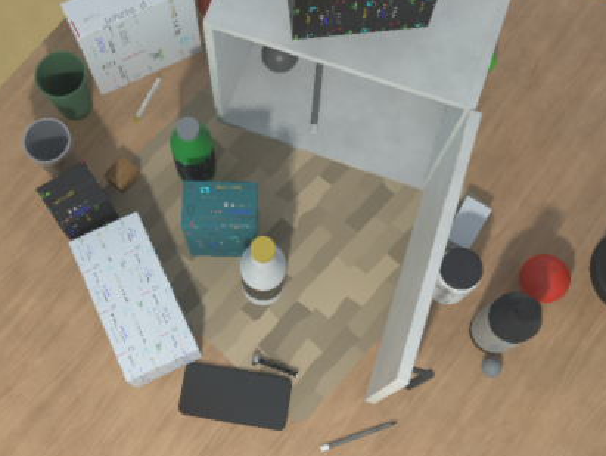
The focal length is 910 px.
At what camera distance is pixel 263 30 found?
3.502ft

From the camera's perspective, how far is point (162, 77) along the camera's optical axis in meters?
1.398

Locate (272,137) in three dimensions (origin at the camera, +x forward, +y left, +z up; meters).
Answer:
(1.369, 0.047, 0.136)

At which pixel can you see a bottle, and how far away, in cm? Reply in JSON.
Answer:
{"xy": [263, 272], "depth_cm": 115.0}

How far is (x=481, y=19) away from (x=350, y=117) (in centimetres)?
33.9

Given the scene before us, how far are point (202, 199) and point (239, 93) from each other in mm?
273

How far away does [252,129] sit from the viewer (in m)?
1.370

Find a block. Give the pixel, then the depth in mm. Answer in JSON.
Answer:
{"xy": [468, 223], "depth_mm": 1324}

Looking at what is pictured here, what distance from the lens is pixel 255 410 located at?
126.7 centimetres

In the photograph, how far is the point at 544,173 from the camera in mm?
1383

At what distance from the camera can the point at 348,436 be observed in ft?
4.177

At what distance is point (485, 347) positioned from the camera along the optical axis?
4.198 ft

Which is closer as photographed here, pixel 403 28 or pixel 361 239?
pixel 403 28

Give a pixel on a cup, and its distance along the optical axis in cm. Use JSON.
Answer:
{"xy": [64, 81], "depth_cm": 135.2}

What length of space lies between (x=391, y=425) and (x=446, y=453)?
0.083 metres

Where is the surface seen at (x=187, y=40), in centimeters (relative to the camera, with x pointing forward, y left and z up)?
(135.8, 17.3, 28.3)

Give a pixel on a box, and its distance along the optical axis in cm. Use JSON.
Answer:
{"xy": [77, 201], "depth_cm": 121.1}

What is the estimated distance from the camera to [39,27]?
7.652 ft

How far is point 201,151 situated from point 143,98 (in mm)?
214
